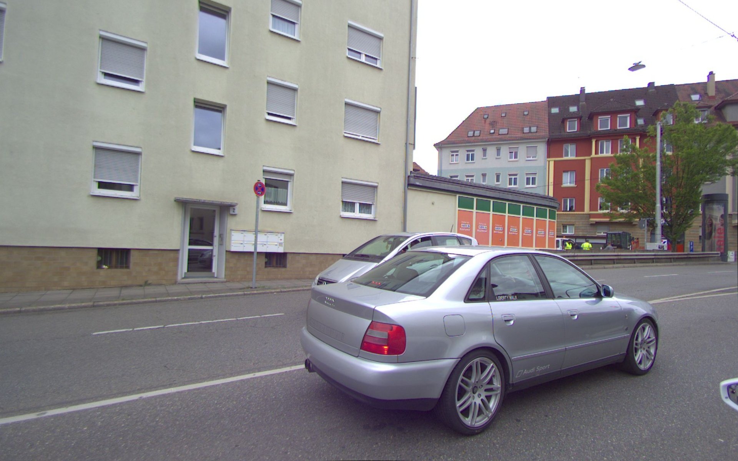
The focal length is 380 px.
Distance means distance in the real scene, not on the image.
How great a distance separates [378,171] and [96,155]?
909cm

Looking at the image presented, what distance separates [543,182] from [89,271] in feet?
160

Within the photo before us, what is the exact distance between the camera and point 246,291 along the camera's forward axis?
10062mm

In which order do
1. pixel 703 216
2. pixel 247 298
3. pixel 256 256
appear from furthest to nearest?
pixel 703 216
pixel 256 256
pixel 247 298

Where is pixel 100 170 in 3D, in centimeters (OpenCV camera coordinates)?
(-736, -162, 1025)

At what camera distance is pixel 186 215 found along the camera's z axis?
44.3 ft

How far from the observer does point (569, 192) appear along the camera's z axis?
1865 inches

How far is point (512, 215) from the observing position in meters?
19.5

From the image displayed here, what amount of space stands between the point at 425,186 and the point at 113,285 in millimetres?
11679

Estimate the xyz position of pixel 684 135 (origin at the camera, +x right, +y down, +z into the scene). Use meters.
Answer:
(19.47, -5.88, 23.54)

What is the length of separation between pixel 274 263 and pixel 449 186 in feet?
27.5

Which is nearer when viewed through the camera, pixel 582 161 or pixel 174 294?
pixel 174 294

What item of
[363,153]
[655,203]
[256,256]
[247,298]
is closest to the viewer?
[247,298]

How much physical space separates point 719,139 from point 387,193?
972 inches

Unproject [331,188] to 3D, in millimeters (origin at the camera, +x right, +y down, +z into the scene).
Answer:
(-1465, -1578, 13912)

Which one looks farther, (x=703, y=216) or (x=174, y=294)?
(x=703, y=216)

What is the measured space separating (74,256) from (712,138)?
107ft

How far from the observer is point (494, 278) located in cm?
444

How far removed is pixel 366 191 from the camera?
48.8ft

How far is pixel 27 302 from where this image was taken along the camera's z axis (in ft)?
25.5

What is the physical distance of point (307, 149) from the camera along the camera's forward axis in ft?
43.8

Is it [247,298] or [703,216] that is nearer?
[247,298]

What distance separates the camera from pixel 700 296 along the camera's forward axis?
900cm
